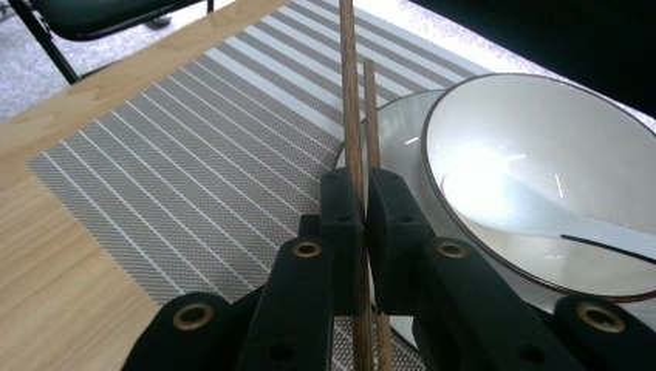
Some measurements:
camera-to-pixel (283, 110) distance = 25.3cm
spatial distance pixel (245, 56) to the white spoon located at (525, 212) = 24.0cm
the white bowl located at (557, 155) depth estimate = 17.3cm
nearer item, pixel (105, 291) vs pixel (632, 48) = pixel (105, 291)
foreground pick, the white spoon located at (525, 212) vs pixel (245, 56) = the white spoon located at (525, 212)
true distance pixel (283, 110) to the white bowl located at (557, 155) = 17.7cm
